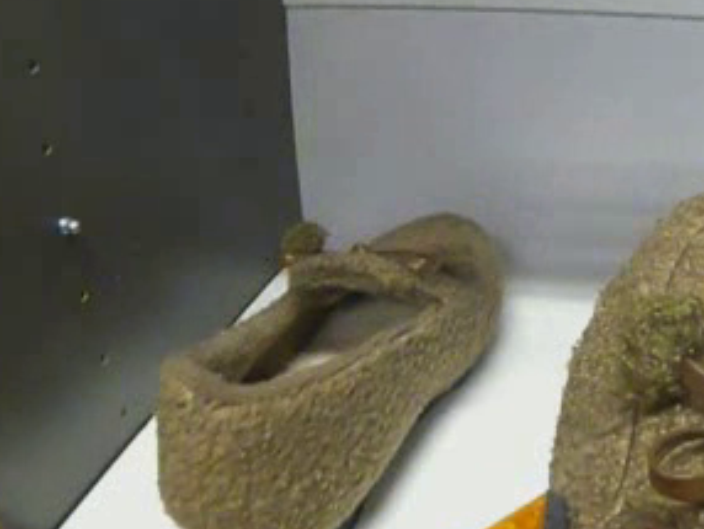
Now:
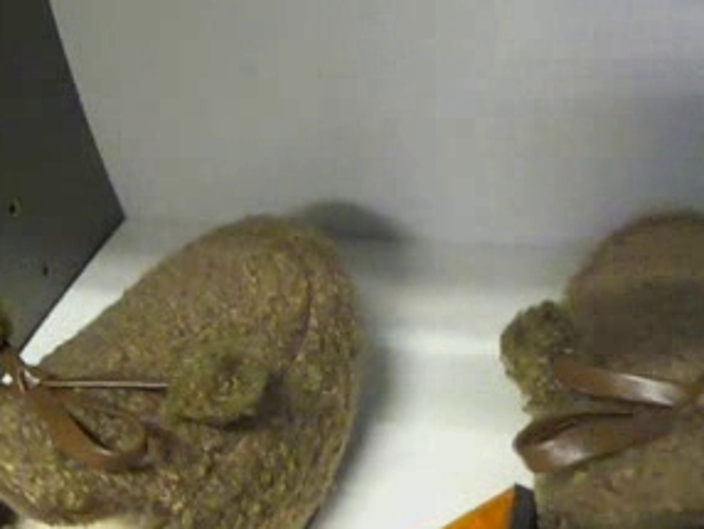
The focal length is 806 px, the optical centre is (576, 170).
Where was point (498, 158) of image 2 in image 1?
[569, 197]
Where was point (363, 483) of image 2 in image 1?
[484, 381]
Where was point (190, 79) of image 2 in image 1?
[383, 142]
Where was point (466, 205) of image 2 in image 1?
[546, 227]
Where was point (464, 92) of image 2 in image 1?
[553, 156]
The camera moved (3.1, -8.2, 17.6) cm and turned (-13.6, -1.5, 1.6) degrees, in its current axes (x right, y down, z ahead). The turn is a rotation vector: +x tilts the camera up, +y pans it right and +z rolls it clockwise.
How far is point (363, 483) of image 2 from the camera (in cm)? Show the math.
Same point in image 1: (484, 381)
Lens distortion: too large to triangulate
Estimated depth ≈ 19.5 cm
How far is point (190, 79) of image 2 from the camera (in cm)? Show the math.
Same point in image 1: (383, 142)
Lens distortion: too large to triangulate
Estimated depth ≈ 24.2 cm
